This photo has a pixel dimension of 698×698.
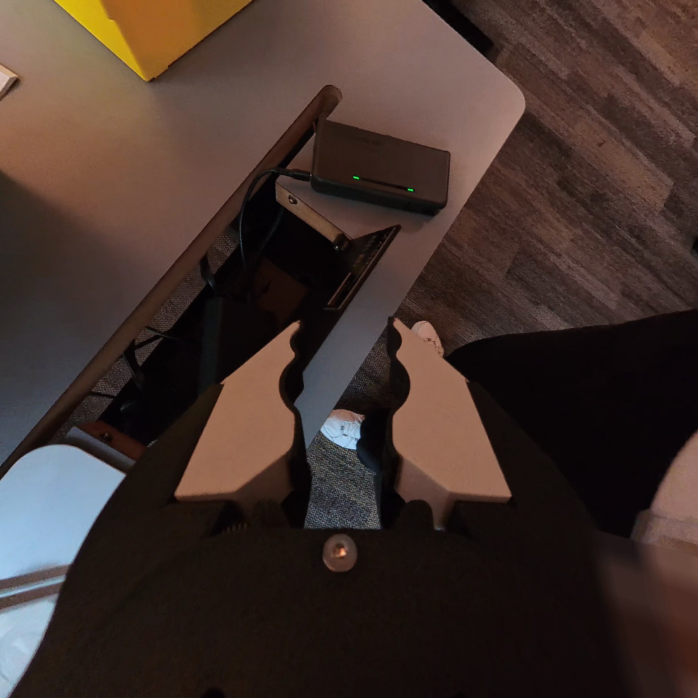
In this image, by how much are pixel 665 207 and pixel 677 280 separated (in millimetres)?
346

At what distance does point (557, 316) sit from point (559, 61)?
1147 mm

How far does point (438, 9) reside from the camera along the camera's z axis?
3.814ft

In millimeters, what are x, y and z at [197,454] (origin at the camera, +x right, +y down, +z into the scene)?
(-37, 26, 72)

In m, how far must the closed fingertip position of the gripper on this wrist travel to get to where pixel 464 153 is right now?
0.275

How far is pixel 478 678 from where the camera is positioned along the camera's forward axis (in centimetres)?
3.8

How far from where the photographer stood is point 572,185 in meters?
1.251

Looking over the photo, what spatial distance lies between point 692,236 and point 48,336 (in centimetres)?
222.1

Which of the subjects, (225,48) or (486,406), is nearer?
(486,406)

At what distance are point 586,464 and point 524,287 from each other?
1176mm

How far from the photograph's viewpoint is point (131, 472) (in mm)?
68

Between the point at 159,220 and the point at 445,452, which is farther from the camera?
the point at 159,220

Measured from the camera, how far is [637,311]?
4.146ft

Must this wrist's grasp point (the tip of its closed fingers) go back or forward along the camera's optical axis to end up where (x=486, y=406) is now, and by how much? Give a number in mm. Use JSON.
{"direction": "back", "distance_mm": 68}

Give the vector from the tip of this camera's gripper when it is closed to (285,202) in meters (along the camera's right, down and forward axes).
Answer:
(-0.062, -0.129, 0.133)

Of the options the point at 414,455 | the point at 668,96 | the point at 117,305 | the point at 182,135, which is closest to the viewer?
the point at 414,455

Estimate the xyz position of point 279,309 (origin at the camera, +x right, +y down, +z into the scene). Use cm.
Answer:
(-8.2, -4.6, 34.6)

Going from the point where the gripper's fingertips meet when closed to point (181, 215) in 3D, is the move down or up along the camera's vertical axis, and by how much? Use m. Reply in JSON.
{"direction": "up", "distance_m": 0.098}

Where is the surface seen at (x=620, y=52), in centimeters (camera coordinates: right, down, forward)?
(127.1, -139.2, 137.3)

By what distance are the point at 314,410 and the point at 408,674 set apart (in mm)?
221

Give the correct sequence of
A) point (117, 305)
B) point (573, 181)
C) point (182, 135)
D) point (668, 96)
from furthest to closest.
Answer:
point (668, 96) → point (573, 181) → point (182, 135) → point (117, 305)

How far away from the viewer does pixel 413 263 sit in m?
0.286

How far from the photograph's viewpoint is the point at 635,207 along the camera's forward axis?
1.312m

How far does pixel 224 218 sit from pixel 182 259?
55mm

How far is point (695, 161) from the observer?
1.414 metres

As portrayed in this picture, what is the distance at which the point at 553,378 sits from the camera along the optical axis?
0.733ft

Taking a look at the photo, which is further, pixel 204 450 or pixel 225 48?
pixel 225 48
